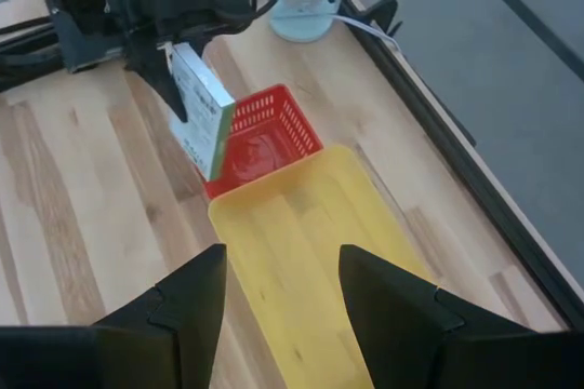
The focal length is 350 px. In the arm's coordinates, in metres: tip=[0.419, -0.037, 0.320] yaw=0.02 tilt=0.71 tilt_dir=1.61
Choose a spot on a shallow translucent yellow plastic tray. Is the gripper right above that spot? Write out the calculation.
Shallow translucent yellow plastic tray: pixel (313, 209)
Spot straight below the gripper: (264, 307)
Offset right in the image ≈ 0.065 m
Offset up in the image ≈ 0.124 m
Image right, in the arm's axes = (cos(yaw), sin(yaw)) = (cos(0.02), sin(0.02)) = (1.000, 0.020)
Image up, in the arm's axes = (-sin(yaw), cos(yaw)) = (-0.020, 1.000)
Move = offset right × image right + offset up × image up = 0.065 × (1.000, 0.020) + 0.124 × (-0.020, 1.000) = (0.063, 0.125) m
Goal = tip + move = (0.419, -0.037) + (0.063, 0.125) = (0.482, 0.088) m
Length of the move = √(0.063² + 0.125²) = 0.140 m
Lined up (within 0.02 m)? 0.140 ≥ 0.02, so no
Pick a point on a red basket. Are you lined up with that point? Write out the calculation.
Red basket: pixel (273, 139)
Spot straight below the gripper: (264, 307)
Offset right in the image ≈ 0.015 m
Offset up in the image ≈ 0.228 m
Image right, in the arm's axes = (cos(yaw), sin(yaw)) = (cos(0.02), sin(0.02)) = (1.000, 0.020)
Image up, in the arm's axes = (-sin(yaw), cos(yaw)) = (-0.020, 1.000)
Move = offset right × image right + offset up × image up = 0.015 × (1.000, 0.020) + 0.228 × (-0.020, 1.000) = (0.010, 0.228) m
Goal = tip + move = (0.419, -0.037) + (0.010, 0.228) = (0.429, 0.191) m
Length of the move = √(0.010² + 0.228²) = 0.228 m
Lined up (within 0.02 m)? 0.228 ≥ 0.02, so no
